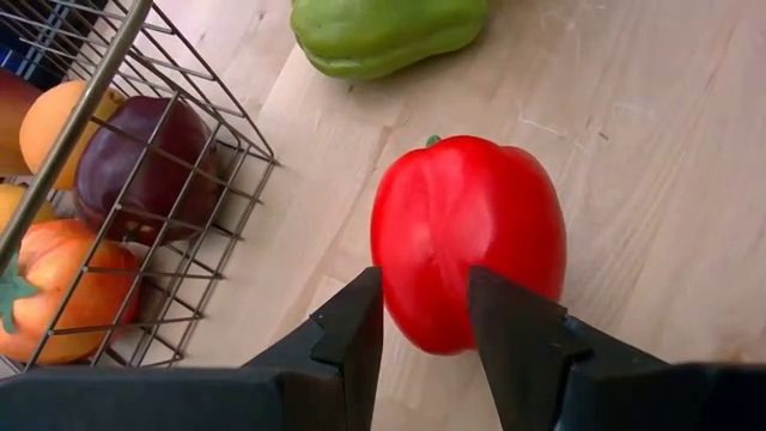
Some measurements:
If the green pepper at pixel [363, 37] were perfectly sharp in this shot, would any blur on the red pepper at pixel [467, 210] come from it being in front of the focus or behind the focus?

in front of the focus

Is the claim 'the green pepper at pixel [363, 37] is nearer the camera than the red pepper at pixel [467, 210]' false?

yes

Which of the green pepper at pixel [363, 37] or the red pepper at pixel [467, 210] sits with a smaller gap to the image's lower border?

the red pepper

